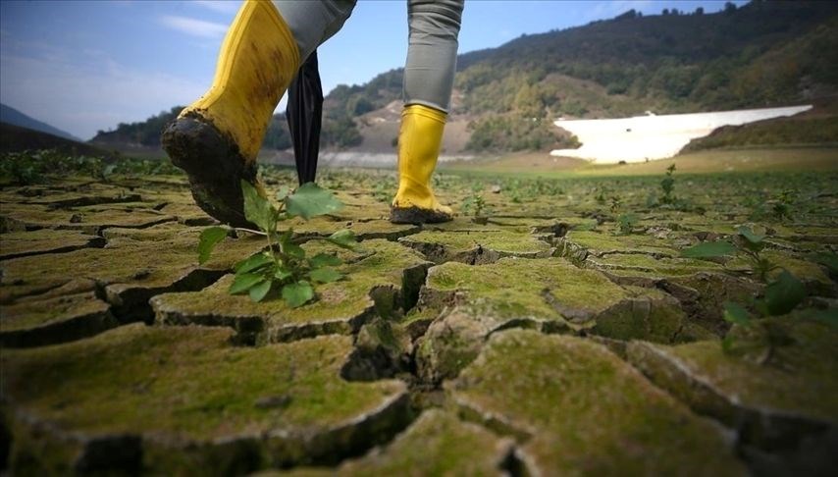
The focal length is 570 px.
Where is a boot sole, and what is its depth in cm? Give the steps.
Pixel: (210, 168)
Edges: (178, 119), (248, 226)
Size in pixels = √((248 - 178)² + (226 - 119)²) = 128 px
True size ≈ 21.9 cm
Distance from the camera = focal length · true size / size in pixels = 570 · 21.9 / 128 = 97.5 cm
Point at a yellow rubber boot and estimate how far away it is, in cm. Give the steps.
Pixel: (419, 167)
Edges: (416, 223), (421, 105)
Size in pixels = √((421 - 416)² + (223 - 105)²) = 118 px
True size ≈ 30.1 cm
Distance from the camera = focal length · true size / size in pixels = 570 · 30.1 / 118 = 145.4 cm
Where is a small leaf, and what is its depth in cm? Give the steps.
Pixel: (311, 201)
Edges: (286, 202), (340, 201)
Size in pixels = √((340 - 286)² + (202 - 201)²) = 54 px
True size ≈ 7.6 cm
Distance from the camera = focal length · true size / size in pixels = 570 · 7.6 / 54 = 80.2 cm
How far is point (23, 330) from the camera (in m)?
0.661
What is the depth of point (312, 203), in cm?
79.6
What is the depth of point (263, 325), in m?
0.743
